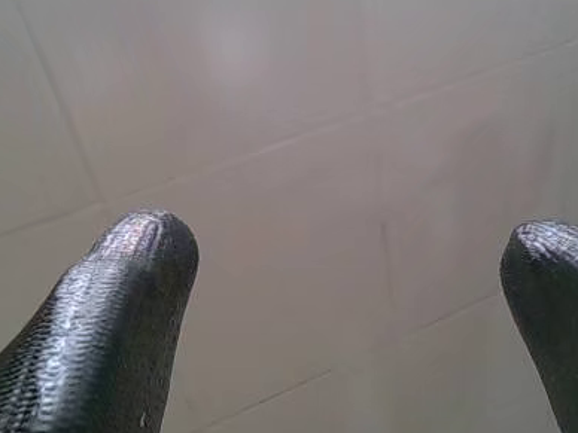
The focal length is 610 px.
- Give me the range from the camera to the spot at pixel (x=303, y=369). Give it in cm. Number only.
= 53.2
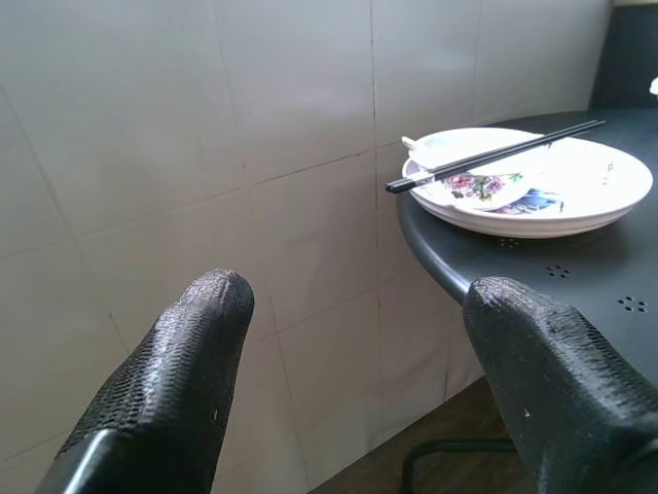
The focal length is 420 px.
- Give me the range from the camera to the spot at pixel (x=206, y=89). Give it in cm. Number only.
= 43.5
